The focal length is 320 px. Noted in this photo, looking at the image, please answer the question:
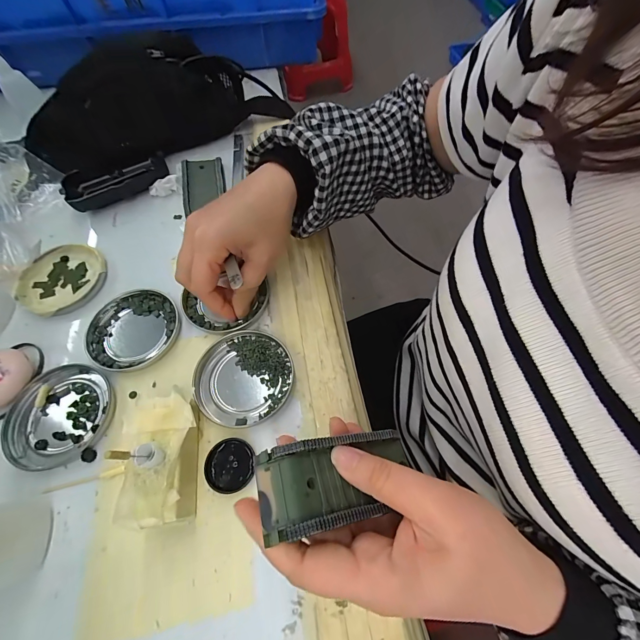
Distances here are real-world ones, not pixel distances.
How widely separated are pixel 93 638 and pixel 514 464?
265 millimetres

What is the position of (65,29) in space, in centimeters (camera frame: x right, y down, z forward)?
(-35.4, -40.4, 44.3)

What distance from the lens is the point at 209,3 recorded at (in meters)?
0.42

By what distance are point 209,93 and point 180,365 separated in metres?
0.33

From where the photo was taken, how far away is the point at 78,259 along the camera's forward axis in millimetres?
329

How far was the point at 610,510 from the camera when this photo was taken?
0.13m

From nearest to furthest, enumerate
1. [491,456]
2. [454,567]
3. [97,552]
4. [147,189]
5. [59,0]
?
[454,567] < [491,456] < [97,552] < [147,189] < [59,0]

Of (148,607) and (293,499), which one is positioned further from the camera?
(148,607)

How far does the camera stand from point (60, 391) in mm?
263

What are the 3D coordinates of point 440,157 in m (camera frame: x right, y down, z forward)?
(0.129, -0.174, 0.342)

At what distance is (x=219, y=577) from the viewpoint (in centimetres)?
20.3

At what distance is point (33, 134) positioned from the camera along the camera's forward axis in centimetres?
36.5

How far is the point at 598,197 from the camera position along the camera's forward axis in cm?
14.8

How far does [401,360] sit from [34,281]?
0.42m

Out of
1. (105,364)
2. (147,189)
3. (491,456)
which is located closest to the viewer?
(491,456)

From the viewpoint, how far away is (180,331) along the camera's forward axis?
286 mm

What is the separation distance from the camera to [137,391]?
0.859 feet

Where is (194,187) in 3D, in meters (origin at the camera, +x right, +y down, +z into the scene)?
(-0.139, -0.146, 0.351)

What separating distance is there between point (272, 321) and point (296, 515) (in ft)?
0.55

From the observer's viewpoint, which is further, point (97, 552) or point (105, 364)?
point (105, 364)

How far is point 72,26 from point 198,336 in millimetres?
508

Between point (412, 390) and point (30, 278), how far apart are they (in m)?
0.42

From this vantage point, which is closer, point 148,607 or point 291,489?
point 291,489
